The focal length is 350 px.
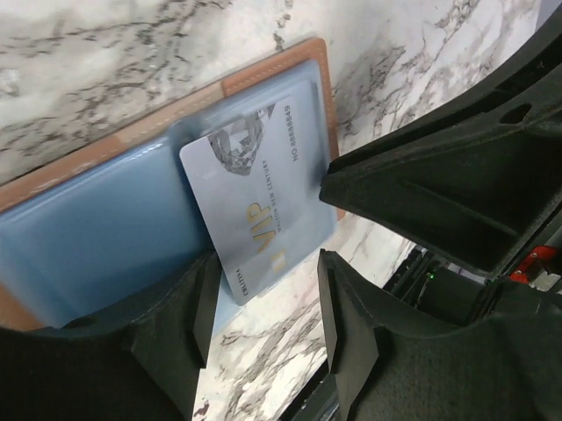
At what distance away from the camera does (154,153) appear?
0.114m

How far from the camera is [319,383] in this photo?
0.310 metres

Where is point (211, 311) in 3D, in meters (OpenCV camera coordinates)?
(-0.028, 0.037, 0.133)

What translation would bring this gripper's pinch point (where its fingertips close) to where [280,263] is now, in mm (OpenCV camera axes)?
(5, 6, 23)

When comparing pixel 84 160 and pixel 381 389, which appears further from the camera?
pixel 84 160

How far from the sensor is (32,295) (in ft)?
0.327

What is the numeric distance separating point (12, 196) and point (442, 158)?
0.142 metres

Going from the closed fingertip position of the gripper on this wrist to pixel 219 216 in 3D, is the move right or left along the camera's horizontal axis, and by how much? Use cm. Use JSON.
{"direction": "left", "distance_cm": 1.8}

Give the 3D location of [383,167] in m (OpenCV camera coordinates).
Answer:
(0.041, -0.019, 0.142)

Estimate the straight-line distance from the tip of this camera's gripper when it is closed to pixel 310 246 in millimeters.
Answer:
41

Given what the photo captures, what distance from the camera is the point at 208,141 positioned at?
0.393 ft

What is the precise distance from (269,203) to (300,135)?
3.2 cm

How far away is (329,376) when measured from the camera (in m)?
0.317

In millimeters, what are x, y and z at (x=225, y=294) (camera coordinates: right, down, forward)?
(-27, 37, 159)

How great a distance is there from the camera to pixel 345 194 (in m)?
0.155

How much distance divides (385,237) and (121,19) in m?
0.250

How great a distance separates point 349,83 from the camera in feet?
0.610

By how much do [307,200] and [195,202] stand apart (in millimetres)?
59

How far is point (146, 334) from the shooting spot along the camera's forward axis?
72 millimetres

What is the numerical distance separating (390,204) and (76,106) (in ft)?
0.400

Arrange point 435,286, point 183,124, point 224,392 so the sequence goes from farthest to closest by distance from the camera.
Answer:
point 435,286
point 224,392
point 183,124

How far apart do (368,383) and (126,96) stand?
0.347 ft

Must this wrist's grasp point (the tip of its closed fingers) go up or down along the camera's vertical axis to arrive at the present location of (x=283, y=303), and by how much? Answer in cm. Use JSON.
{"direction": "down", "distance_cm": 3.6}

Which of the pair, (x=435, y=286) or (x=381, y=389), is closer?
(x=381, y=389)

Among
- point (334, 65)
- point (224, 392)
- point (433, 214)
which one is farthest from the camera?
point (224, 392)

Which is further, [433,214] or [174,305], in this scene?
[433,214]

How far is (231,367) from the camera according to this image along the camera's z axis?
200 mm
